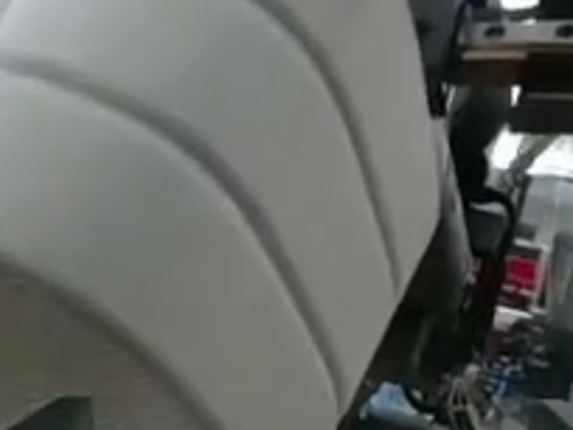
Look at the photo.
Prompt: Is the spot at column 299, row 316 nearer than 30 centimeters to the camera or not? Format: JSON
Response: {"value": true}

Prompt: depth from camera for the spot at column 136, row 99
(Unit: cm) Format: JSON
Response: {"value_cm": 11.1}

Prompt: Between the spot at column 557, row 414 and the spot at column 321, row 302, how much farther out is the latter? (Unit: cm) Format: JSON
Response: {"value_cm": 3.0}

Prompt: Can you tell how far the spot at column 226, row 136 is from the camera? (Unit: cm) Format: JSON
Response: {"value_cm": 11.7}

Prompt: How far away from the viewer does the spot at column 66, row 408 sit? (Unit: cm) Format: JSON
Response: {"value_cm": 9.8}

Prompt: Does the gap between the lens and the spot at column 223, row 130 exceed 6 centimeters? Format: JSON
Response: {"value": true}

